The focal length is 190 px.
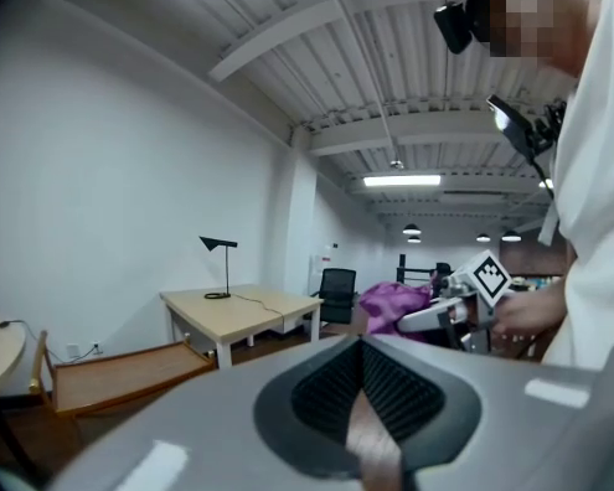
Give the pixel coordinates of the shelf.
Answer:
(117,375)

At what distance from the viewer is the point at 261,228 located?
2212mm

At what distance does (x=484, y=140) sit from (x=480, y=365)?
2.663m

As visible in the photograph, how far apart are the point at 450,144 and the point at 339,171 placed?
7.605 ft

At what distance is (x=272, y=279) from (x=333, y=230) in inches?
75.80

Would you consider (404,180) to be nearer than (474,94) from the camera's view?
No

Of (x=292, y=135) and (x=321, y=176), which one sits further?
(x=321, y=176)

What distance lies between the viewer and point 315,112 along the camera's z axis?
2.146m

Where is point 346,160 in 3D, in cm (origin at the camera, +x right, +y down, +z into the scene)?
(74.7, -170.4, 347.3)

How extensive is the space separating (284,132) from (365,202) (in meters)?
3.440

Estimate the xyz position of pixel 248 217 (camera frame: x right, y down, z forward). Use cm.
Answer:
(-64.2, -30.2, 205.3)

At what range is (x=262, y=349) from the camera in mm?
1933

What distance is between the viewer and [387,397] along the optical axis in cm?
7.1

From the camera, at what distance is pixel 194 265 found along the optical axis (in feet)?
5.157

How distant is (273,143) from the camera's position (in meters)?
2.251

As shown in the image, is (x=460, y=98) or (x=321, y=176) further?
(x=321, y=176)

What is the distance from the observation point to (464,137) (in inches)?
57.46

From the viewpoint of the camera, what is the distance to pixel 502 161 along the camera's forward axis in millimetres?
1968
